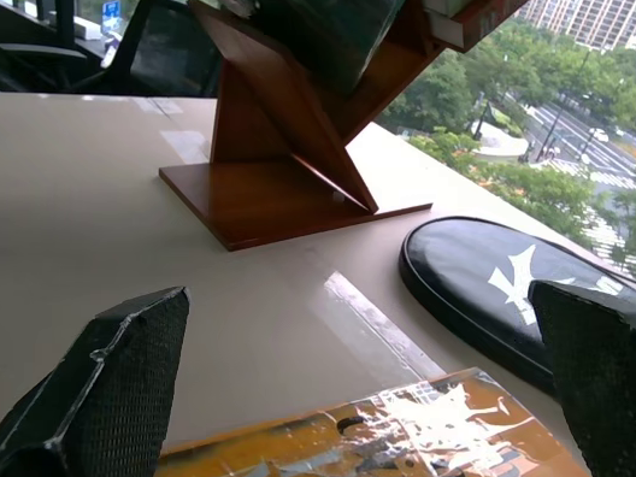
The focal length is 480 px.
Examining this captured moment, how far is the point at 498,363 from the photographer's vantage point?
33.5 centimetres

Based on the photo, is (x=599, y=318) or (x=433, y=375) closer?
(x=599, y=318)

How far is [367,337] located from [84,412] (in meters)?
0.289

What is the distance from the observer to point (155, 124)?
0.608 metres

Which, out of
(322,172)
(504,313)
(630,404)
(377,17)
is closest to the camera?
(630,404)

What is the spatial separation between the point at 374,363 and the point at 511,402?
88 millimetres

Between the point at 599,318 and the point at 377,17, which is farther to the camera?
the point at 377,17

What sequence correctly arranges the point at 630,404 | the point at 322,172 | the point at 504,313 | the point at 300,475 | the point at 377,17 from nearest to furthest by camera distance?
the point at 630,404 < the point at 300,475 < the point at 377,17 < the point at 504,313 < the point at 322,172

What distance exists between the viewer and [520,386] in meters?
0.321

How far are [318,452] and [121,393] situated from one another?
0.585ft

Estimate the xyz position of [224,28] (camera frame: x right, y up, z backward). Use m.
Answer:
(-0.077, 0.174, -0.391)

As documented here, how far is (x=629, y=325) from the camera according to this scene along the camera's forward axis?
2.83 inches

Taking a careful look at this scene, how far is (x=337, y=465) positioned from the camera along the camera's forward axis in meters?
0.221

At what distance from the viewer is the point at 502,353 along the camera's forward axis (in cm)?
33.1

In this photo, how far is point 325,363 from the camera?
31.0 centimetres

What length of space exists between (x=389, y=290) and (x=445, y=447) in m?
0.166

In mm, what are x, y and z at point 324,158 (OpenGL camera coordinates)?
(7, 81, -484)

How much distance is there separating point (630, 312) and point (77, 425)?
8.3cm

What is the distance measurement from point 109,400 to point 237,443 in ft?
0.571

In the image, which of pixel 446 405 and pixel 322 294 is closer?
pixel 446 405

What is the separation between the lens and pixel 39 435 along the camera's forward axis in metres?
0.057

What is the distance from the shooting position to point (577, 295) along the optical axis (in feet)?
0.285

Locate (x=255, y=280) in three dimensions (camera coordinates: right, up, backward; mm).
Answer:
(-49, -33, -371)
